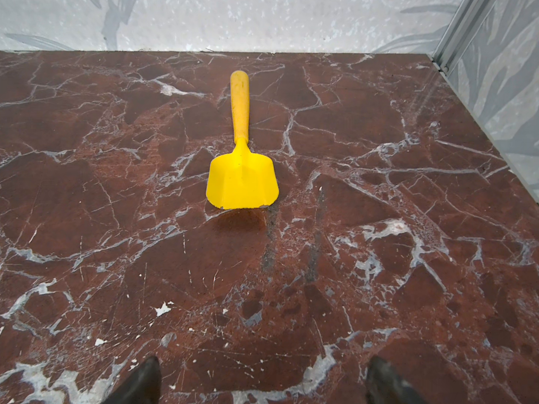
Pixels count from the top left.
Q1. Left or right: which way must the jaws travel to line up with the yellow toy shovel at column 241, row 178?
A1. Relative to my fingers, the yellow toy shovel at column 241, row 178 is on my left.

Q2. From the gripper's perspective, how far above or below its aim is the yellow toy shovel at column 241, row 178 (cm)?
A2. In the tool frame, the up-or-down offset from the tool line to the yellow toy shovel at column 241, row 178 is 0.6 centimeters up.

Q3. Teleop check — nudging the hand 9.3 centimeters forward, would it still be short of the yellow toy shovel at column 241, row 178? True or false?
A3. True

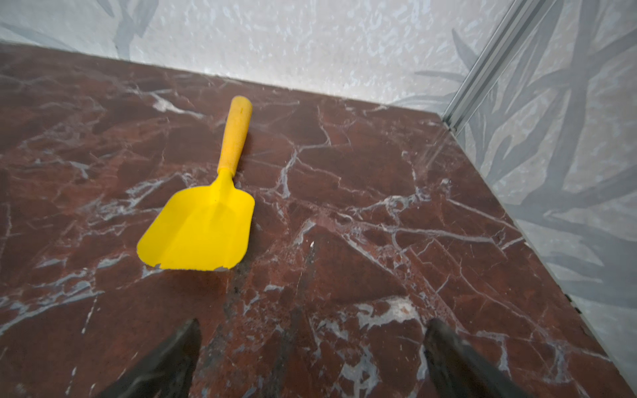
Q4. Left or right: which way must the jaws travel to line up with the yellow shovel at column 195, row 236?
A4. Relative to my fingers, the yellow shovel at column 195, row 236 is on my left.

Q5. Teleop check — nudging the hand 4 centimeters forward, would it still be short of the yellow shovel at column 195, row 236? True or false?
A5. True

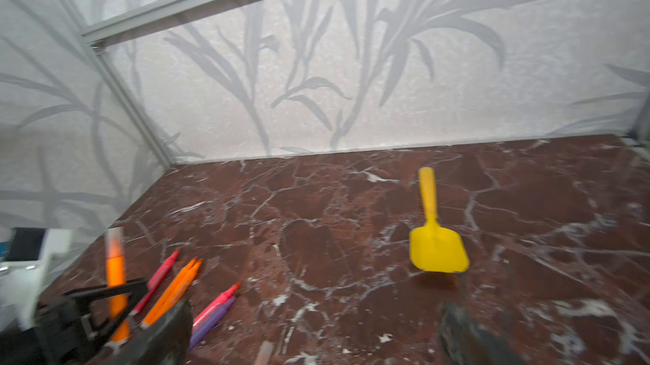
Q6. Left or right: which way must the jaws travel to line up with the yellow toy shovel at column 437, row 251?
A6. Relative to my fingers, the yellow toy shovel at column 437, row 251 is on my right.

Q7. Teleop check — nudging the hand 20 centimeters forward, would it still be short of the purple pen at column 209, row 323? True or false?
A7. False

